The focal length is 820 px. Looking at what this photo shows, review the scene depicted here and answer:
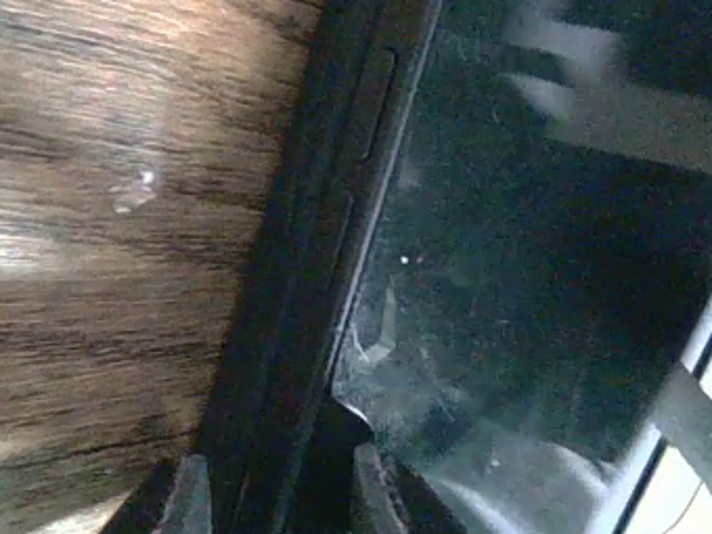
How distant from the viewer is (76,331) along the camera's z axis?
0.272ft

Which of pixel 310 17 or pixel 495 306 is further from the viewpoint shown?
pixel 495 306

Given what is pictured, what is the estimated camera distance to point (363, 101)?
8.6cm

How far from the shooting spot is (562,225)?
117 millimetres

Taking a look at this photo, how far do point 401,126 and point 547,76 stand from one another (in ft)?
0.082

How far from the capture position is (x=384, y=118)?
0.085 meters

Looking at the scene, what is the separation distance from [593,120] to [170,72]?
60 millimetres

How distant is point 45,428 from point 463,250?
5.3 cm

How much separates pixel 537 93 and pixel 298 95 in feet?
0.098

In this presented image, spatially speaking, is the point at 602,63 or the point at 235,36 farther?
the point at 602,63

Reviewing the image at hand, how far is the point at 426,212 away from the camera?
0.095 meters

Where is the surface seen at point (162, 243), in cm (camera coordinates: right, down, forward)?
(-2.1, -0.2, 8.7)

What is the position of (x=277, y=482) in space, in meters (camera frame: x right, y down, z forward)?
(-0.009, 0.024, 0.095)

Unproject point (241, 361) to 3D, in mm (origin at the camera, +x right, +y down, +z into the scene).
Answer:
(-14, 11, 98)

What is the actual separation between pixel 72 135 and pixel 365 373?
0.148 feet

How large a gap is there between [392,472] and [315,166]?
3.3 cm

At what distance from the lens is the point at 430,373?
10.8 cm

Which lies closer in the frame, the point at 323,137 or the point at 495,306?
the point at 323,137

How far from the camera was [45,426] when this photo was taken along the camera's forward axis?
8.5 cm

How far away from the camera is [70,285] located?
80 mm

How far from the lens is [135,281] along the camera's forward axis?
0.086 m
